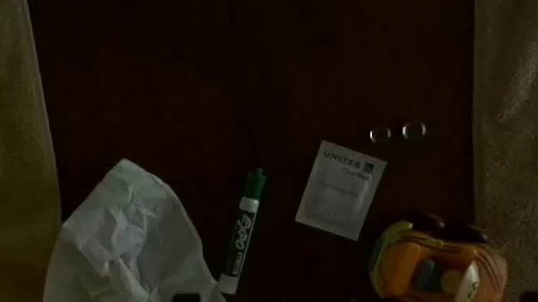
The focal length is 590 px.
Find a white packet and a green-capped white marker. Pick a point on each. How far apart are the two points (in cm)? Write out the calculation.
White packet: at (345, 175), depth ≈ 55.0 cm
Green-capped white marker: at (256, 177), depth ≈ 54.2 cm
Offset across the image ≈ 8.3 cm
Depth offset = 55.0 - 54.2 = 0.8 cm
Straight-line distance = √(offset across the image² + depth offset²) = √(8.3² + 0.8²) = 8.3 cm
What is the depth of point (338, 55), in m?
0.53
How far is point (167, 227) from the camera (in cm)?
55.3
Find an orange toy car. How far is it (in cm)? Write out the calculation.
Location: (445, 275)
Edges: (379, 241), (502, 294)
Apparent size = √((502 - 379)² + (294 - 241)²) = 134 px
Physical size ≈ 11.6 cm
Depth = focal length × physical size / apparent size = 590 × 11.6 / 134 = 51.1 cm
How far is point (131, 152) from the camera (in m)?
0.55
